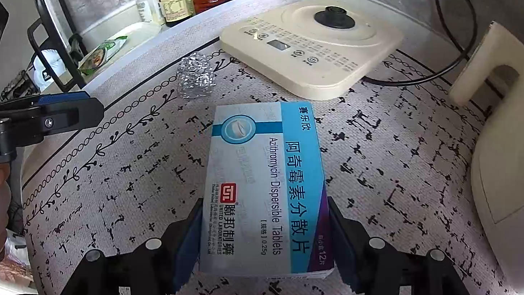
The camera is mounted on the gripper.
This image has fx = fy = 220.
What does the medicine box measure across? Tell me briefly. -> That'd be about 6.1 cm.
